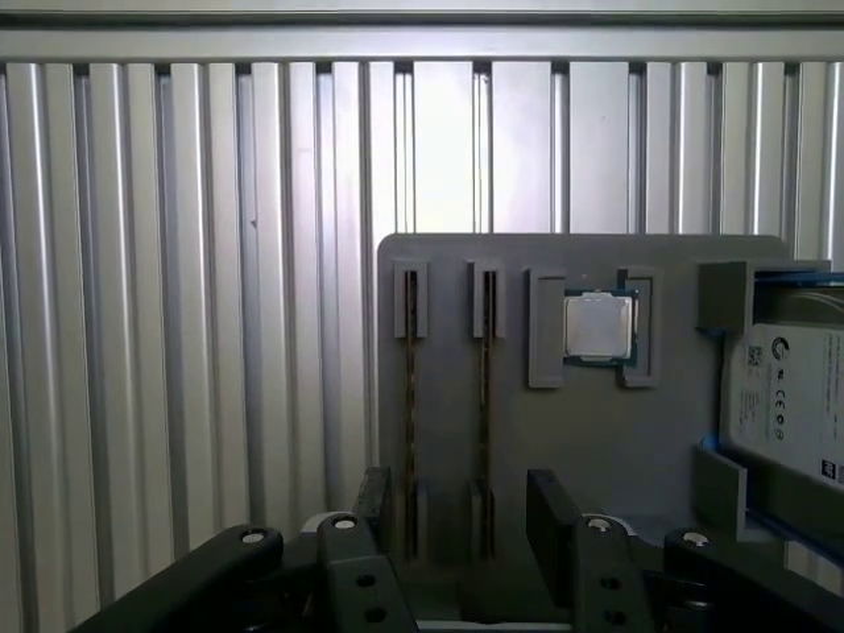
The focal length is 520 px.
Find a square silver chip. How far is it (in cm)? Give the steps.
Location: (599, 317)
Opposite edges: (599, 292), (599, 361)
Size in the image = 361 − 292 = 69 px
True size ≈ 3.4 cm
Distance = focal length × true size ÷ size in the image = 520 × 3.4 ÷ 69 = 25.6 cm
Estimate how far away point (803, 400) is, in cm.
20.5
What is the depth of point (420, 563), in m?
0.265
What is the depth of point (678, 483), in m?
0.264
